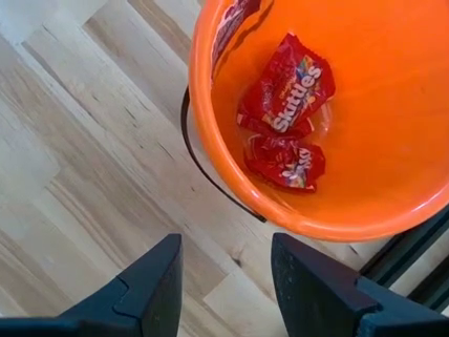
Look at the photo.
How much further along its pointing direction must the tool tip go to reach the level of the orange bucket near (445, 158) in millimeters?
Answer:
92mm
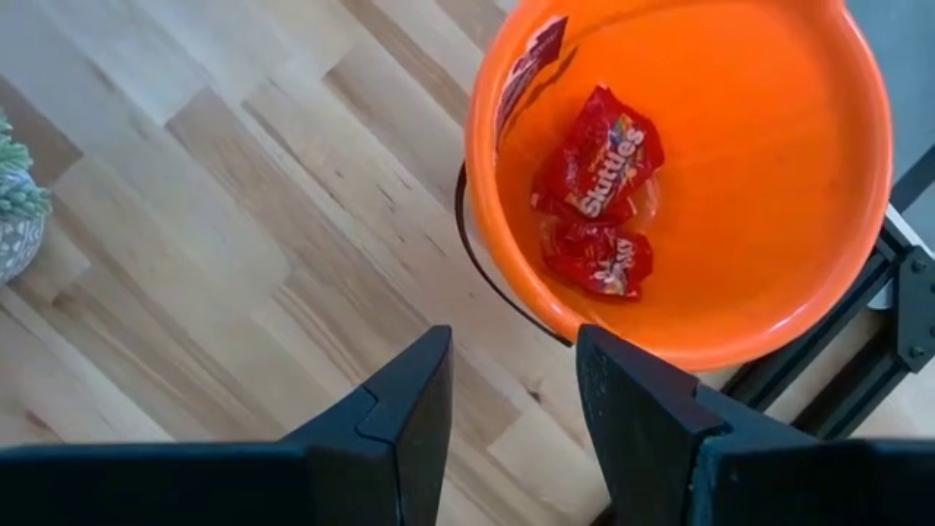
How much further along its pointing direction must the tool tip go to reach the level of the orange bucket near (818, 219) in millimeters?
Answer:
101mm
